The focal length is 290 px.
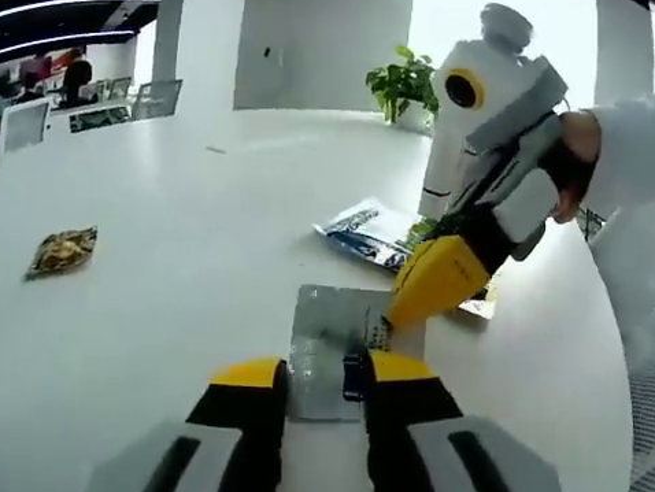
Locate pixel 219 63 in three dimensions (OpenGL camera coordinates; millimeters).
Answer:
(-1078, 1800, -2322)

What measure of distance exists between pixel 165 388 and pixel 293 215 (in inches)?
7.55

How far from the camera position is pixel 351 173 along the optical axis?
1.340 ft

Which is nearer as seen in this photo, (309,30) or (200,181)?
(200,181)

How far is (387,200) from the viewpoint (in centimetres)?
32.8

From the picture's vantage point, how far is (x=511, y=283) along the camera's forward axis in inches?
8.20

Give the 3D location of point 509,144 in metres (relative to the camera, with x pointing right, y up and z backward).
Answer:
(0.113, 0.060, -0.145)

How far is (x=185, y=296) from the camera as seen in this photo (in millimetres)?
155

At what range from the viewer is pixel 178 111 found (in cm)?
226.1

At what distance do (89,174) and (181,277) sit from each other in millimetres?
304

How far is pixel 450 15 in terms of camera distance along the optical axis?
1.812 meters

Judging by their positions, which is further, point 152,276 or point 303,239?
point 303,239

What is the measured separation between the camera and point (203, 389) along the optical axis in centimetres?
10.8

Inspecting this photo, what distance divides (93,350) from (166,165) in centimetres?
32.4

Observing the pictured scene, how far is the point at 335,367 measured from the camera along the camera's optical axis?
117mm

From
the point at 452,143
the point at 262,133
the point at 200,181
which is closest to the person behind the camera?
the point at 452,143

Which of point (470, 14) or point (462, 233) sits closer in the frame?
point (462, 233)

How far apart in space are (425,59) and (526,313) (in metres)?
1.238

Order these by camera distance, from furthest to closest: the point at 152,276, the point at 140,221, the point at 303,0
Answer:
the point at 303,0
the point at 140,221
the point at 152,276

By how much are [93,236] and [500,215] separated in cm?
27.8

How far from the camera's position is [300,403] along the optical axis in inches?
4.18

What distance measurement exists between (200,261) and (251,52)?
3892 millimetres

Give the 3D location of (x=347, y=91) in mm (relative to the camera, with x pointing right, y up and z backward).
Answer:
(207, 1553, -2614)
